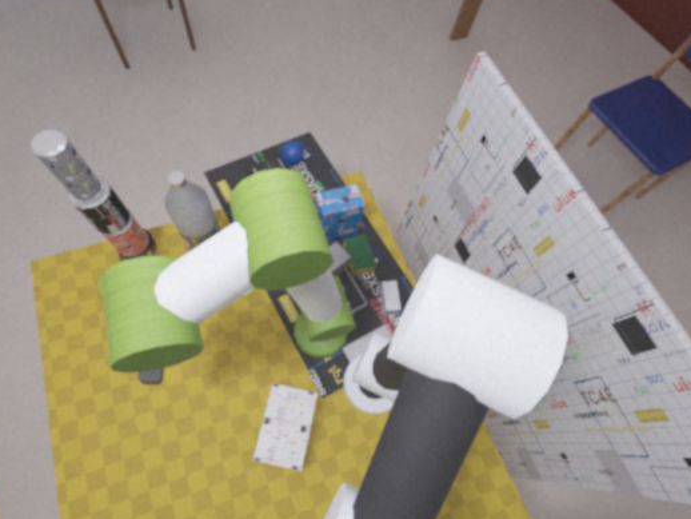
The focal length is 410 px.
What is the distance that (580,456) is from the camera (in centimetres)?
104.3

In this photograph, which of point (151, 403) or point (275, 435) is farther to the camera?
point (151, 403)

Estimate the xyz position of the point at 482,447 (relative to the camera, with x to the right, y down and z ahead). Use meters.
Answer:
(0.304, 0.420, 0.907)

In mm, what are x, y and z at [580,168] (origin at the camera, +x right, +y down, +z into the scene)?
(1277, -492, 2258)

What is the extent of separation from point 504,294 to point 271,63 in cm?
239.3

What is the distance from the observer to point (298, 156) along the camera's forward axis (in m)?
1.122

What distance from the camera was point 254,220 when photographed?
423 millimetres

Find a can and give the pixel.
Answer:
[66,164]

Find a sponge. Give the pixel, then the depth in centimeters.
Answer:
(359, 255), 102.8 centimeters

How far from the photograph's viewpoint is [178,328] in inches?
16.64

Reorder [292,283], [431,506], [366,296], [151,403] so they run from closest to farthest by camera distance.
1. [431,506]
2. [292,283]
3. [151,403]
4. [366,296]

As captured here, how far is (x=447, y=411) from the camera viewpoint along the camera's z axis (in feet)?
1.107

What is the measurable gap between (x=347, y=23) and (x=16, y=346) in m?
2.457

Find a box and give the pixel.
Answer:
(286, 427)

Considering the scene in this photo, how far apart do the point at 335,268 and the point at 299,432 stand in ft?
1.240

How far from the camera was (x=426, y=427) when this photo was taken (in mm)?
346

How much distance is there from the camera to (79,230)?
179.8cm

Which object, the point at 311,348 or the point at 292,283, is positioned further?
the point at 311,348

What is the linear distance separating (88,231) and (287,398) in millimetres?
1473

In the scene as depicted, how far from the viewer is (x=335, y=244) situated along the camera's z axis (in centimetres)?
101.4
